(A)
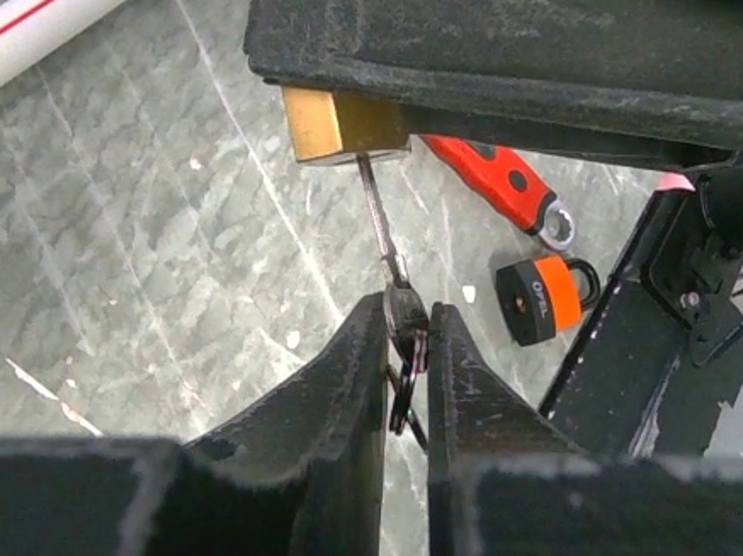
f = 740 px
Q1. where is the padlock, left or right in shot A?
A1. right

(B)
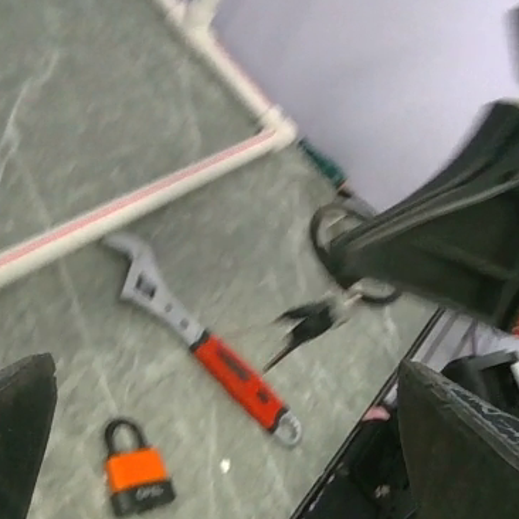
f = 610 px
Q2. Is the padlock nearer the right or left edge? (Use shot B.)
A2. left

